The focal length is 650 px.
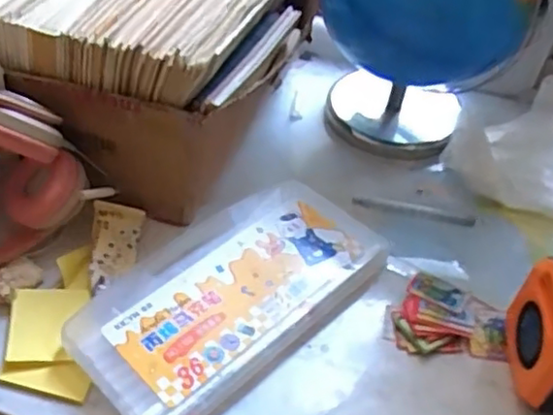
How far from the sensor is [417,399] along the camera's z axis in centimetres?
54.1

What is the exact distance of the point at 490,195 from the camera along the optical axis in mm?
701

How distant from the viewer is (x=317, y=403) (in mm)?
531

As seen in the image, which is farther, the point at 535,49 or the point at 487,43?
the point at 535,49

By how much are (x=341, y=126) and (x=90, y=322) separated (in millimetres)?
395

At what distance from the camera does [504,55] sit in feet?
2.155

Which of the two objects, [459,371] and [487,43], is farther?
[487,43]

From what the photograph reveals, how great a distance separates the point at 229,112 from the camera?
0.577 m

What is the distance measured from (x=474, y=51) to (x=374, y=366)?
12.25 inches

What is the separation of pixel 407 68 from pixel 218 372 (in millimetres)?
362

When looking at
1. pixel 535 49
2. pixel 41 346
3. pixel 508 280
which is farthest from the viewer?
pixel 535 49

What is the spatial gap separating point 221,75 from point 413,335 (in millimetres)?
285

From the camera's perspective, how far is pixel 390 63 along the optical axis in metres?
0.669

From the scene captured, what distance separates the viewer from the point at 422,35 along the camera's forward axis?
0.619 meters

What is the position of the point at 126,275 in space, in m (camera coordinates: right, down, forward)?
(-0.136, 0.061, 0.569)

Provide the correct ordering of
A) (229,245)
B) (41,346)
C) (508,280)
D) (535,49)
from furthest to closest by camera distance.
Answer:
(535,49), (508,280), (229,245), (41,346)

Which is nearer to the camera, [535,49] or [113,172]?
[113,172]

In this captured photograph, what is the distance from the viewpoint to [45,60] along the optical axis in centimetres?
56.9

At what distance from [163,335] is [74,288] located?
11.3cm

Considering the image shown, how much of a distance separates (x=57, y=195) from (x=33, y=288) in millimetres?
88

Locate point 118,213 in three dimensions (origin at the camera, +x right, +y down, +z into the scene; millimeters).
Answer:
(-159, 7, 633)

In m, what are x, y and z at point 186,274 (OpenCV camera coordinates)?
(-0.081, 0.060, 0.566)

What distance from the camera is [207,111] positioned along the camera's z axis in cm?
56.0
